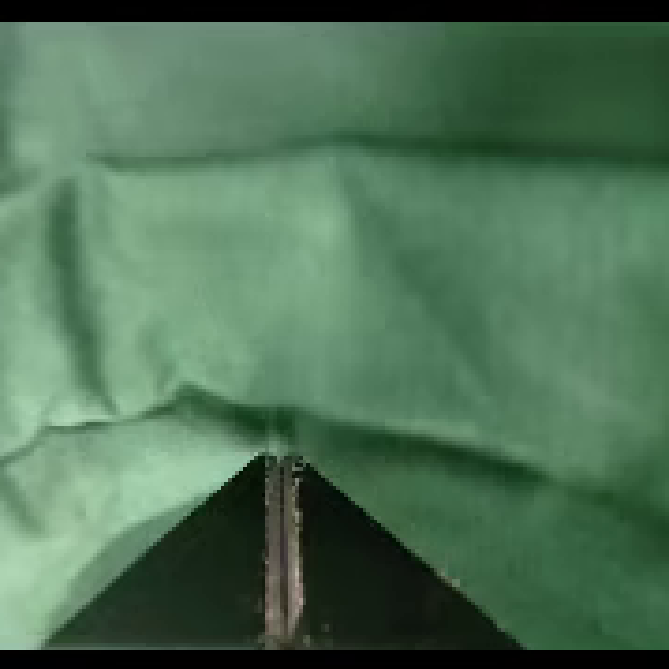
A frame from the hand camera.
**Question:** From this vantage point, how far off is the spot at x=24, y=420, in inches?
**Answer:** Around 7.2 in.

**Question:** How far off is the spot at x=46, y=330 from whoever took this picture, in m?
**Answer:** 0.180 m from the camera.

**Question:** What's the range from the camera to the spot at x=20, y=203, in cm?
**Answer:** I'd say 16.9 cm.

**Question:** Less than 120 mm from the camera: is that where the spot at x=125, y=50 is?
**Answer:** no

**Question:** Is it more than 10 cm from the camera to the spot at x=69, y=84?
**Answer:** yes

